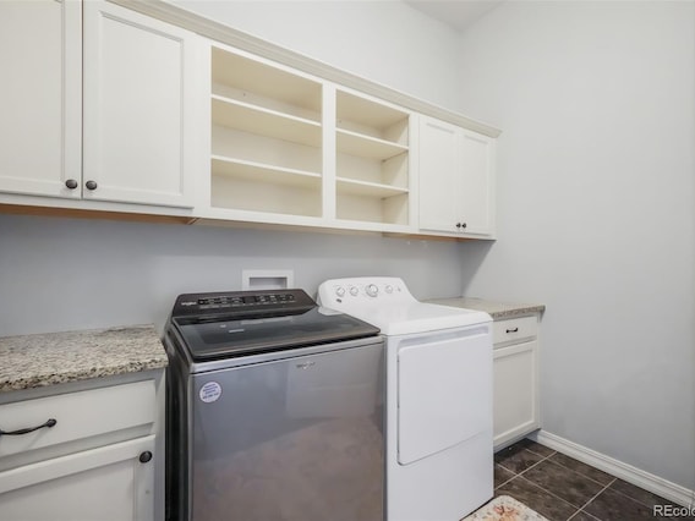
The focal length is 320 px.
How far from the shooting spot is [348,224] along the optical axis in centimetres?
175

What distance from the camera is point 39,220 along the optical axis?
1.28m

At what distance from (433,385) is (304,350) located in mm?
667

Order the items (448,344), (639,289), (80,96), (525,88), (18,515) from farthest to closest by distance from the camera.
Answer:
(525,88), (639,289), (448,344), (80,96), (18,515)

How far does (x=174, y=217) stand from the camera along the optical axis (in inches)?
53.9

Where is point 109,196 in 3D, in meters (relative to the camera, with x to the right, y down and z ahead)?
(-0.87, -0.23, 1.15)

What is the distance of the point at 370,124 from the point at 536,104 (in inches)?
45.5

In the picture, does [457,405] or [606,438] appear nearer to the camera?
[457,405]

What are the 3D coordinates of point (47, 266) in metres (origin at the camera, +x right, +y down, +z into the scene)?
(-1.22, 0.02, 1.29)

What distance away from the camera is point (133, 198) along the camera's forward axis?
1.20m

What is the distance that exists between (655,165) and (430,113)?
122 cm

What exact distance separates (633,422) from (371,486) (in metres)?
1.55

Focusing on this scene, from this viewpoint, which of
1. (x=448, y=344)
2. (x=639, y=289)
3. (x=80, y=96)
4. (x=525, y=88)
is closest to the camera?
(x=80, y=96)

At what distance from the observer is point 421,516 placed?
55.1 inches

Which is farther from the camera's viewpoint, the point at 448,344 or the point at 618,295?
the point at 618,295

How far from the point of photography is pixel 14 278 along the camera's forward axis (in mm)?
1233

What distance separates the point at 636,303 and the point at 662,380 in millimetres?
398

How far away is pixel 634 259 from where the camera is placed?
1792 mm

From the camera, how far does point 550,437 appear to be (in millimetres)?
2130

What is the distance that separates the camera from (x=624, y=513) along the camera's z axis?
1559mm

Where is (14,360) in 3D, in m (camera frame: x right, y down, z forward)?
(-1.00, 0.30, 0.95)

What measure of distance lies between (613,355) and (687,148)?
3.70ft
